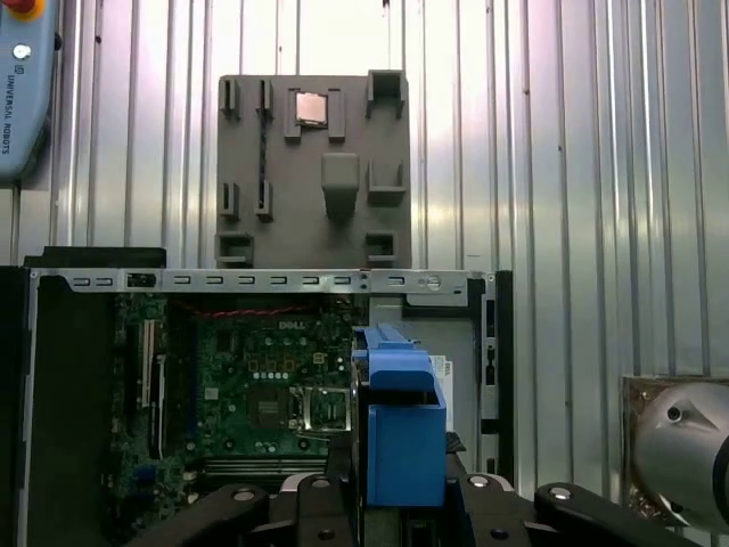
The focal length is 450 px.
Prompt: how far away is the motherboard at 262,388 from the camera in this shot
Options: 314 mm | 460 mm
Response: 460 mm

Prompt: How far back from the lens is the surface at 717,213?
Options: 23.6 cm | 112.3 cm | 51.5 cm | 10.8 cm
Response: 51.5 cm

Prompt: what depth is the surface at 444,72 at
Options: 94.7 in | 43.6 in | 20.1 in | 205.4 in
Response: 20.1 in

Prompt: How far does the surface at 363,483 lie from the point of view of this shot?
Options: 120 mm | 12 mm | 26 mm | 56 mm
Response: 120 mm

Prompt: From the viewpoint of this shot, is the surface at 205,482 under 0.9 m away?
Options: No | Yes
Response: Yes

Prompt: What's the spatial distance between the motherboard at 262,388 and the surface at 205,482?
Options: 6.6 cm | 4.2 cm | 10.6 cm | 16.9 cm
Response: 10.6 cm

